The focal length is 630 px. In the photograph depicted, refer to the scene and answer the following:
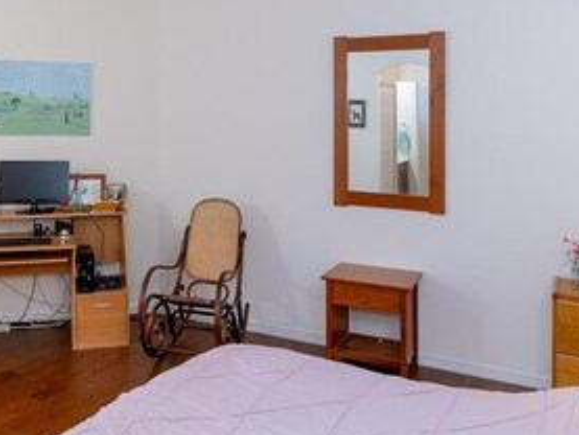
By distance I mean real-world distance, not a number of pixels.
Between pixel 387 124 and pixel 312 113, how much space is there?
1.78 feet

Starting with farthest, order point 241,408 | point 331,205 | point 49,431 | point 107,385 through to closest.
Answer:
point 331,205 → point 107,385 → point 49,431 → point 241,408

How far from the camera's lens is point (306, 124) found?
174 inches

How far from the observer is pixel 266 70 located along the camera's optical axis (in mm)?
4493

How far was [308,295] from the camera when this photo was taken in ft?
15.0

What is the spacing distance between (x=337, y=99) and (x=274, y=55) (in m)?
0.59

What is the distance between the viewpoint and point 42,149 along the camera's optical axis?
4589mm

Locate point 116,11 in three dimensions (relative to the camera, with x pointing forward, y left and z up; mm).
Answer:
(4641, 1348, 1595)

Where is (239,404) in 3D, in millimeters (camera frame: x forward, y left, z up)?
(2112, 173, -598)

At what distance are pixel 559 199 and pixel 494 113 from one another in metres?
0.61

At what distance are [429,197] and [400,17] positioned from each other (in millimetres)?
1166

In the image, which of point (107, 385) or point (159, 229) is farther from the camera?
point (159, 229)

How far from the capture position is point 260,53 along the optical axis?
449cm

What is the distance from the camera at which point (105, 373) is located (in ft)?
12.8

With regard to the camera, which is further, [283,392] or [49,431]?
[49,431]

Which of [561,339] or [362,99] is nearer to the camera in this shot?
[561,339]

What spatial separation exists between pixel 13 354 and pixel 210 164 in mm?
1905

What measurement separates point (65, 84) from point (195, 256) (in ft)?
5.35

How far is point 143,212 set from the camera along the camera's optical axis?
4917 millimetres

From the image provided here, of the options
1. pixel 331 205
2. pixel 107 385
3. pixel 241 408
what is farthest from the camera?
pixel 331 205

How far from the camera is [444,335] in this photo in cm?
420

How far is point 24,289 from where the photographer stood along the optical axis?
4673mm

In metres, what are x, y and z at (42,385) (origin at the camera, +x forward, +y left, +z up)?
(3.66, 1.45, -0.97)
